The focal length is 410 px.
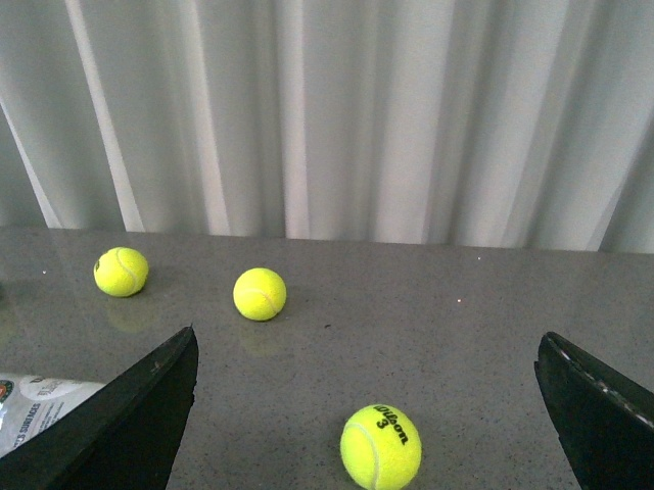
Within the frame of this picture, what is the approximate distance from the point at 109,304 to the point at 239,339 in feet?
0.67

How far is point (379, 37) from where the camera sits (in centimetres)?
57.0

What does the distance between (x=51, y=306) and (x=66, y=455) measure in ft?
1.97

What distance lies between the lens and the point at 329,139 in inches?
25.06

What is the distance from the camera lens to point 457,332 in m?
0.52

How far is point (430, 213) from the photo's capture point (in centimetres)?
70.6

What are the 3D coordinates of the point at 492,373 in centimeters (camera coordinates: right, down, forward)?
(18.7, 14.0, 46.1)

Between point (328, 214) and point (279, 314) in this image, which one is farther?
point (328, 214)

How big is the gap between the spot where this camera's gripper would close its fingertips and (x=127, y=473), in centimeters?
5.5

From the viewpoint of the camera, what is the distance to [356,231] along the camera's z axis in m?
0.74

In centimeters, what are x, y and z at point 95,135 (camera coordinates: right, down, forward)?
(-38.4, -19.0, 66.8)

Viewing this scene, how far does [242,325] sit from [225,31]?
0.41 meters

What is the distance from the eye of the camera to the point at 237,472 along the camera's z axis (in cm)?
35.9

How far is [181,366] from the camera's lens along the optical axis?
89mm

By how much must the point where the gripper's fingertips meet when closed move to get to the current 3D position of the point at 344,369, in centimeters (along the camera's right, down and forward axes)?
(1.2, 11.3, 36.4)

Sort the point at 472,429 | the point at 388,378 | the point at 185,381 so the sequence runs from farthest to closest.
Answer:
the point at 388,378
the point at 472,429
the point at 185,381

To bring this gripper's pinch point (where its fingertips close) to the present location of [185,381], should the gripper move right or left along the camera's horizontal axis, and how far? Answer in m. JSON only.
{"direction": "left", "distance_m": 0.040}

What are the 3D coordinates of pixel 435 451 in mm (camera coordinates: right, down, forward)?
(101, 189, 377)

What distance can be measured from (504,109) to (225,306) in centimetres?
50.2

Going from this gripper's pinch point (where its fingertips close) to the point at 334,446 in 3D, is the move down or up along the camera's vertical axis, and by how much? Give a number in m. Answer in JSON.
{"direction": "down", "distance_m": 0.163}

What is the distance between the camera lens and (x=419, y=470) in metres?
0.36

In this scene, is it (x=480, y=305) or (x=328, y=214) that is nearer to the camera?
(x=480, y=305)

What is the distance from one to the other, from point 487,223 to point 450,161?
0.426 feet

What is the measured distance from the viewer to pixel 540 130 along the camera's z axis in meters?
0.62

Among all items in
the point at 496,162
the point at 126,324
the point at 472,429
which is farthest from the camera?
the point at 496,162

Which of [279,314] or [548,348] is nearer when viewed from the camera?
[548,348]

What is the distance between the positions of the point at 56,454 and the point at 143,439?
1.7 centimetres
